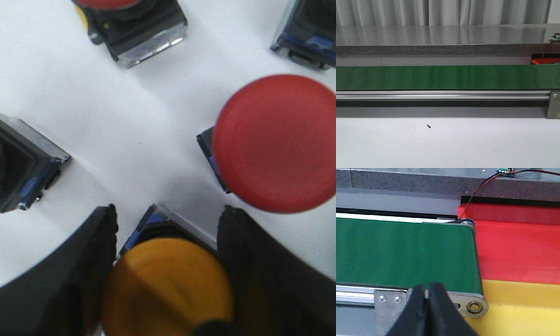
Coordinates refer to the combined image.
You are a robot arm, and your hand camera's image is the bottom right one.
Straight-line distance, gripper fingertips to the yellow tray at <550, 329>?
about 0.276 m

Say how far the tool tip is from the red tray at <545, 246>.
about 0.442 m

